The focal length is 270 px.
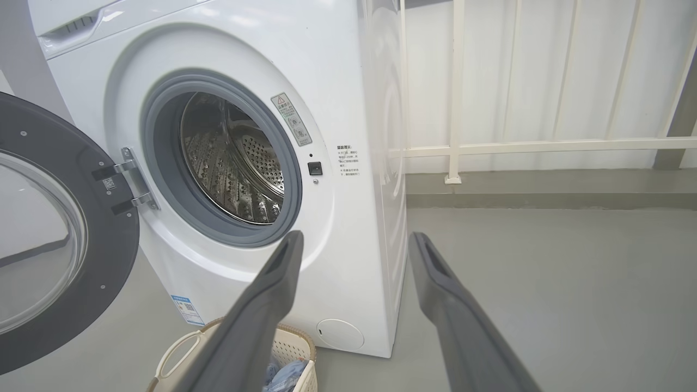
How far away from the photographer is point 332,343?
624mm

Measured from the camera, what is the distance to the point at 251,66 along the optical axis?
38.4 cm

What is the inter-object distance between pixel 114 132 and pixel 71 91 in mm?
98

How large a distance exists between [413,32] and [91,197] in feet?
4.017

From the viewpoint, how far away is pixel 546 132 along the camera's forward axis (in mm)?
1117

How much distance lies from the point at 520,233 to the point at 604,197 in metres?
0.383

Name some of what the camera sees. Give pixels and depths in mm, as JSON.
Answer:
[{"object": "white railing", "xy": [544, 146], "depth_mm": 1117}]

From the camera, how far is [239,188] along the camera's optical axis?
705mm

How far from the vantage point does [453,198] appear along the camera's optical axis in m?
1.212

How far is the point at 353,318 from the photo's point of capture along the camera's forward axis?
0.563 metres

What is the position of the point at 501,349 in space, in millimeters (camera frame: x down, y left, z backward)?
(31, -36, -62)

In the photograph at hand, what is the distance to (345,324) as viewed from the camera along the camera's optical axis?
0.580m

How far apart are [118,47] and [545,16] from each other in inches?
51.69

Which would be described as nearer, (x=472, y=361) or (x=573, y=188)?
(x=472, y=361)

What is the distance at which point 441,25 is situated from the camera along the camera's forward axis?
1055 mm

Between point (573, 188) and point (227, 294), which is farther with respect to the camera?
point (573, 188)

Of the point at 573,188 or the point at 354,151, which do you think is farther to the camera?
the point at 573,188

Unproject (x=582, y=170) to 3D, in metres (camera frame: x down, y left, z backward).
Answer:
(-0.224, -1.084, -1.198)
